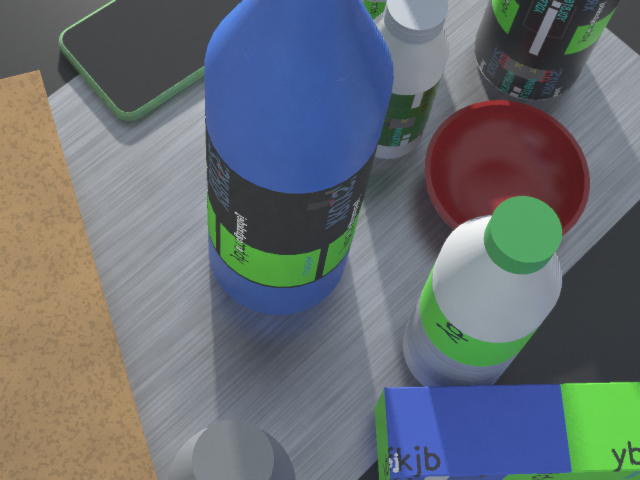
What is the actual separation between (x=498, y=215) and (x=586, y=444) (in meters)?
0.150

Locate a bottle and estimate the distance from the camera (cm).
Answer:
(485, 295), 49.4 cm

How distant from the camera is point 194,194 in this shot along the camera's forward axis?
2.095 ft

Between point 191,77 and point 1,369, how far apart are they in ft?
0.721

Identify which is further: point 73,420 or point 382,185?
point 382,185

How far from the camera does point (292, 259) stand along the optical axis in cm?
54.3

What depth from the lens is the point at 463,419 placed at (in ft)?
1.833

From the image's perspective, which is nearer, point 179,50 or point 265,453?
point 265,453

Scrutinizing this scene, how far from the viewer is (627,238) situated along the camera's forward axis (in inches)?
25.59

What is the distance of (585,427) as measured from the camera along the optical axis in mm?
562

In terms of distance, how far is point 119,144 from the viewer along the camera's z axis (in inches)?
25.48

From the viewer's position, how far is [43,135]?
0.565 metres

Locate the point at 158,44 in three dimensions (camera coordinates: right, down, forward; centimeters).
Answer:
(-9.4, -11.3, 66.6)

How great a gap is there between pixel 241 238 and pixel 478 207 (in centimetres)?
16.8

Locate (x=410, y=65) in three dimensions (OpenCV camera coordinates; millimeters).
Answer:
(45, -87, 573)

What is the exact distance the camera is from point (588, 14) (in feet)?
1.958

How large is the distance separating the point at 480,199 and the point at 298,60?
25.5 cm

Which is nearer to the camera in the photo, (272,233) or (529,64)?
(272,233)
